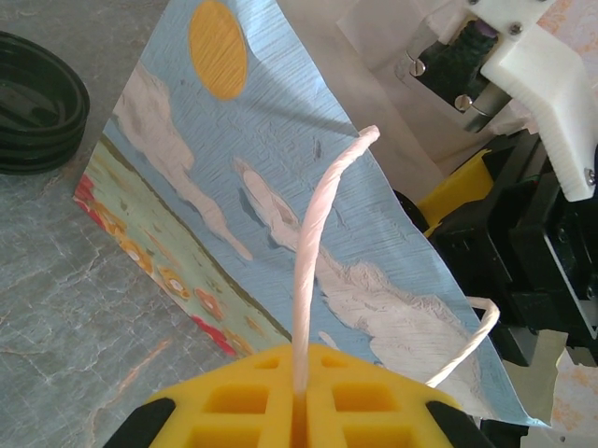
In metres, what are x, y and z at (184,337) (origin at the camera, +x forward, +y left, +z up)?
(0.327, 0.098, -0.101)

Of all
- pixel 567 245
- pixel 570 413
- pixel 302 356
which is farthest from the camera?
pixel 570 413

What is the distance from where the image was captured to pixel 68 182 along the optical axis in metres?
0.30

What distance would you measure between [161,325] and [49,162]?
0.511 ft

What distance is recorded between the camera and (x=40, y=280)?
27.4 centimetres

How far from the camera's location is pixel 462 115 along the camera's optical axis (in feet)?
0.42

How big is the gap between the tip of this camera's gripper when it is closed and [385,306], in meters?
0.07

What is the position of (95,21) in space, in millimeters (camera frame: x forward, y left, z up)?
(349, 190, 195)

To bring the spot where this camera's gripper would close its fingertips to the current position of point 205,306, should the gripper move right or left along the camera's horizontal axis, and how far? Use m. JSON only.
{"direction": "left", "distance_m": 0.071}

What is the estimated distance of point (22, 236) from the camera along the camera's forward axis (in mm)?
274

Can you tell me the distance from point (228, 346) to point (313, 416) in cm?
29.0

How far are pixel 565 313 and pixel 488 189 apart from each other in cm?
8.4

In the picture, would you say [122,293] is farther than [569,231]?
Yes

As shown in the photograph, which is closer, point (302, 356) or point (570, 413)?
point (302, 356)

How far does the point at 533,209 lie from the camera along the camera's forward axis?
111mm

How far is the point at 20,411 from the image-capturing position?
0.25 meters

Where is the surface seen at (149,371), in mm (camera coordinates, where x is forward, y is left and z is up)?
(303, 120, -122)

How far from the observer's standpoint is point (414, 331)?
0.15 m

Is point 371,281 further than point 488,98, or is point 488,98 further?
point 371,281

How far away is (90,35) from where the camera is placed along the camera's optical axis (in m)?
0.34

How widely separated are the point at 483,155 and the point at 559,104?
71 millimetres

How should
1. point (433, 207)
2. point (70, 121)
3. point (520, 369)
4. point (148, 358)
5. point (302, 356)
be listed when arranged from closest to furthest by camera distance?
point (302, 356) < point (520, 369) < point (433, 207) < point (70, 121) < point (148, 358)

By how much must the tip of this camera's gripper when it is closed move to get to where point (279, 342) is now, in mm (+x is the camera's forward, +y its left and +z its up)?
(149, 11, -43)

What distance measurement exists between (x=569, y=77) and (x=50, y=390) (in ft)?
1.13

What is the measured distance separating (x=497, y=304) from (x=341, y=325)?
69 millimetres

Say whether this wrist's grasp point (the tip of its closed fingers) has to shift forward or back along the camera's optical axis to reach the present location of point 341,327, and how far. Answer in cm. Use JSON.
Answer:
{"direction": "forward", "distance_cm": 8.2}

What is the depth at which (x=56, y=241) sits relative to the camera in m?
0.29
